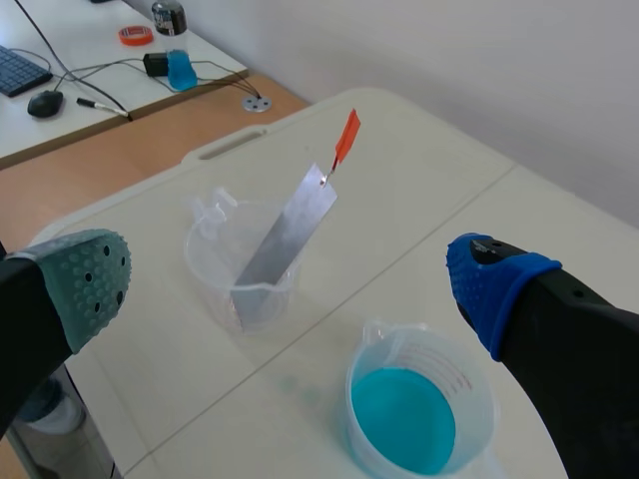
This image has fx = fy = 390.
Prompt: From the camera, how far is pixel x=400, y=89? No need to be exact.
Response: 30 inches.

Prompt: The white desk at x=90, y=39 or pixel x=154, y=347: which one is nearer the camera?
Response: Pixel x=154, y=347.

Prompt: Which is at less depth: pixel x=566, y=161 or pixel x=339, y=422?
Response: Pixel x=339, y=422.

